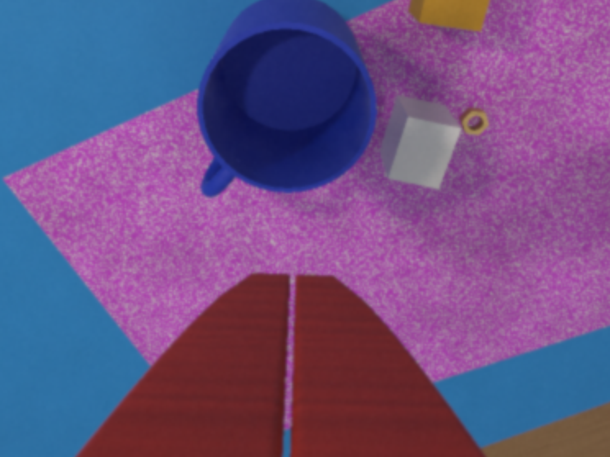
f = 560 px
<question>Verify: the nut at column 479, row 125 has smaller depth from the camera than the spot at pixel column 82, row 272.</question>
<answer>Yes.</answer>
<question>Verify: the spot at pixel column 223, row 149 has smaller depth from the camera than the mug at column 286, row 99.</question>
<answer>Yes.</answer>
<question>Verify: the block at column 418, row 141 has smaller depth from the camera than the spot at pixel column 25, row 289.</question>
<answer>Yes.</answer>
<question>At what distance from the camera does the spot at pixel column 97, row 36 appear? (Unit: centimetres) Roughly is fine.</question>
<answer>34</answer>
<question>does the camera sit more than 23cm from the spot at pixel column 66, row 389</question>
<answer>Yes.</answer>
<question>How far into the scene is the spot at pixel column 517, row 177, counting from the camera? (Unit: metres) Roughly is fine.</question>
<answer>0.40</answer>
